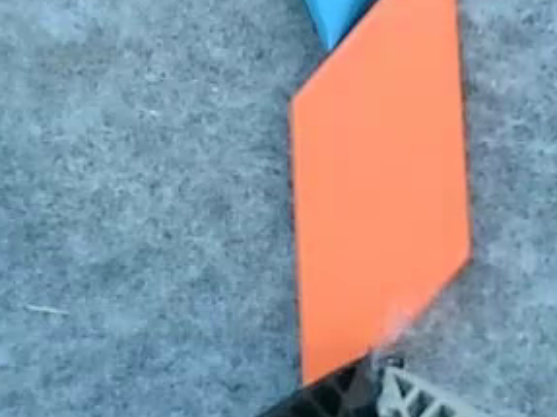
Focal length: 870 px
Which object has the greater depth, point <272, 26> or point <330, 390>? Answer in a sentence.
The more distant is point <272, 26>.
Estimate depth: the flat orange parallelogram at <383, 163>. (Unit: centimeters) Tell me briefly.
Depth: 12.4 centimetres.
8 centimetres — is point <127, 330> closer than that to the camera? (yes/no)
No
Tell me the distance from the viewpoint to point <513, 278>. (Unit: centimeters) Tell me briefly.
Maybe 12.6 centimetres.
